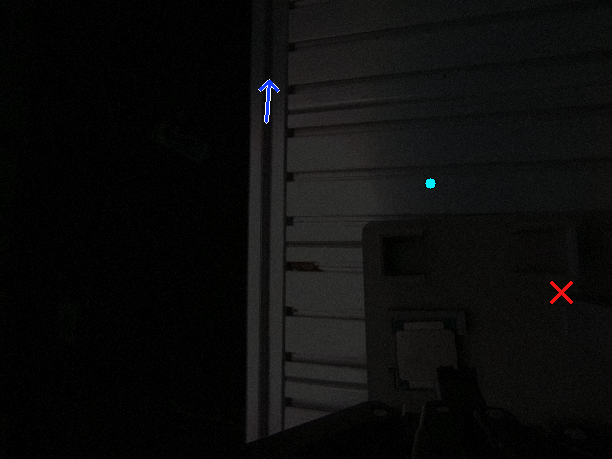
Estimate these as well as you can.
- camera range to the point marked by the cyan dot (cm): 29.9
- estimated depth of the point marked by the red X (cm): 26.7
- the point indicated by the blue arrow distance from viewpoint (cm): 33.0
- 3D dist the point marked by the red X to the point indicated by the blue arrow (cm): 28.4
